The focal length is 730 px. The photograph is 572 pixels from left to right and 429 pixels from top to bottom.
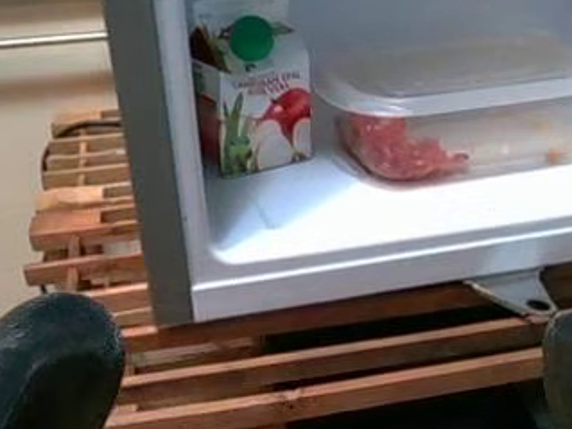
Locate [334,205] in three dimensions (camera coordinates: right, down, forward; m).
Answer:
(0.030, -0.005, 0.451)

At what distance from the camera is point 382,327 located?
440 mm

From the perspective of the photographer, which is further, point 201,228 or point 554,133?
point 554,133

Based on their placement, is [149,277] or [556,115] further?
[556,115]

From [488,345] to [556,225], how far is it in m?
0.088

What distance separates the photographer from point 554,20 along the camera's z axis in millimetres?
572

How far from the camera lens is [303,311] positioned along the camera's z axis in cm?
42.3

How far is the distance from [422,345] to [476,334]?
0.031 meters

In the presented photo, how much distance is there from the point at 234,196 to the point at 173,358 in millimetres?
110

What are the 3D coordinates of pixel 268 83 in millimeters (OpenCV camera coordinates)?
(-11, -82, 470)

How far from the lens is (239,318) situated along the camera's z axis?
1.360ft

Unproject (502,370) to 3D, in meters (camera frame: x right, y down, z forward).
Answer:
(0.113, 0.082, 0.379)

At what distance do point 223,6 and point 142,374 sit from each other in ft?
0.773

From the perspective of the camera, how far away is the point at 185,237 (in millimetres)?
382

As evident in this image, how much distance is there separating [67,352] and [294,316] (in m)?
0.347

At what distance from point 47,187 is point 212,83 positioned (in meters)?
0.222

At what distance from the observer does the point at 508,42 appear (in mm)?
546

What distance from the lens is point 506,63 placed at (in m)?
0.501

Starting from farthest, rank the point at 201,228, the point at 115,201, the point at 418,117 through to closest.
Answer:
1. the point at 115,201
2. the point at 418,117
3. the point at 201,228

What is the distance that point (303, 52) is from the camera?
18.80 inches

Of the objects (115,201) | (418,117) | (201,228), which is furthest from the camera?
(115,201)

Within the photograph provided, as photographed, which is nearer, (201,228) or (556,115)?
(201,228)

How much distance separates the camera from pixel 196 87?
0.479 meters
